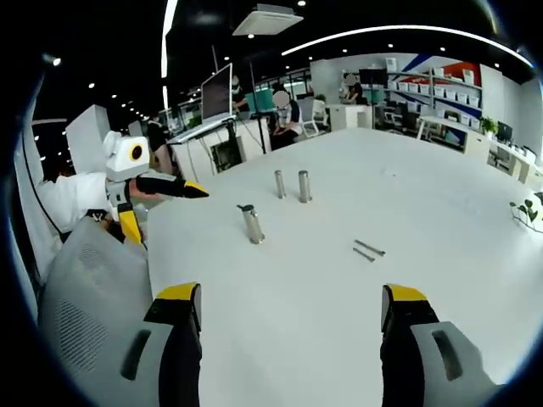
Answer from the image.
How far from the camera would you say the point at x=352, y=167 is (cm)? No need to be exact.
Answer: about 48 cm
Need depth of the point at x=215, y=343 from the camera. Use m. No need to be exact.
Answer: about 0.15 m
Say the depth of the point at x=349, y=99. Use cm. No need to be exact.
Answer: about 364 cm
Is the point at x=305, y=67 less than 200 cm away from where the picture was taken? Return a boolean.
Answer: false
